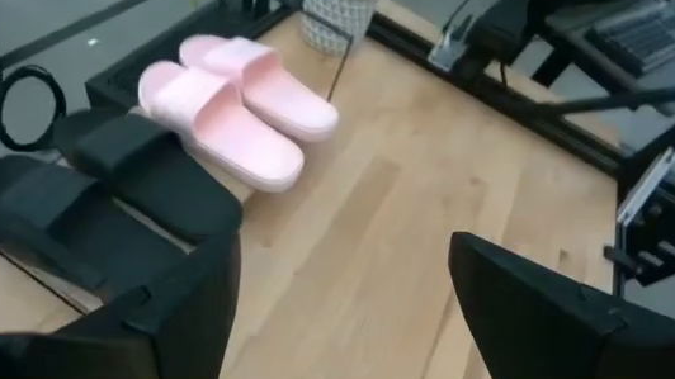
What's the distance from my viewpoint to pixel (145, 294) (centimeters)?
6.8 cm

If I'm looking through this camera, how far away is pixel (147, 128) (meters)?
0.447 m

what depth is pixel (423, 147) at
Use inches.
28.9 in

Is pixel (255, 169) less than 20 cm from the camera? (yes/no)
No

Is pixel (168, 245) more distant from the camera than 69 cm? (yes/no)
No

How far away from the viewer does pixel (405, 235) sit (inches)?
24.0 in

